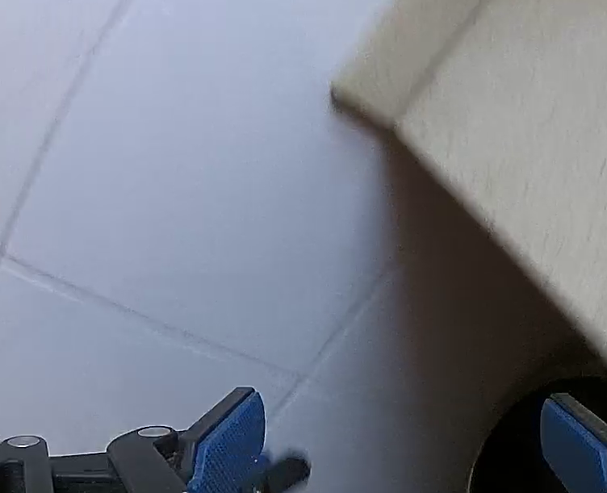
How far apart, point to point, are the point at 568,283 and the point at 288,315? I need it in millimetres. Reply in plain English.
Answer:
Straight line: 259 mm.
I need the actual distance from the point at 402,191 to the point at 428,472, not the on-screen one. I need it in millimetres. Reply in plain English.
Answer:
About 308 mm.
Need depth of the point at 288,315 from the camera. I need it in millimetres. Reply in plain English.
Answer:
About 431 mm.
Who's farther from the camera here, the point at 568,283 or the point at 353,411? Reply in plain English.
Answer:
The point at 353,411, I'd say.
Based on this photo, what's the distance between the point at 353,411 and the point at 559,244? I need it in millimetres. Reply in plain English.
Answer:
Around 319 mm, point to point.
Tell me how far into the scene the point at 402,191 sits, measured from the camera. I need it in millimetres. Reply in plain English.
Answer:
It's roughly 398 mm from the lens.
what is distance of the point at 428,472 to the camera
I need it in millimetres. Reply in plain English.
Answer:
The camera is 555 mm from the point at 428,472.
